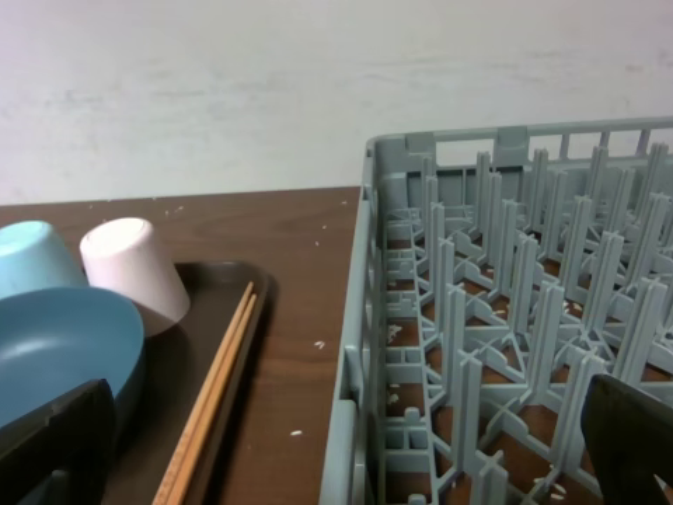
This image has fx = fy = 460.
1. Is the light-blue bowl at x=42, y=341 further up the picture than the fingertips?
yes
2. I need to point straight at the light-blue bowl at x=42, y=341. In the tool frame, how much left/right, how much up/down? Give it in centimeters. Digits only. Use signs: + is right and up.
[-24.8, -14.4]
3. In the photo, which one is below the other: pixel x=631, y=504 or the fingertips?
pixel x=631, y=504
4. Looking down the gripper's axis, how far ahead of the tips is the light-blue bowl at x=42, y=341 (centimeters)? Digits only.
22.3
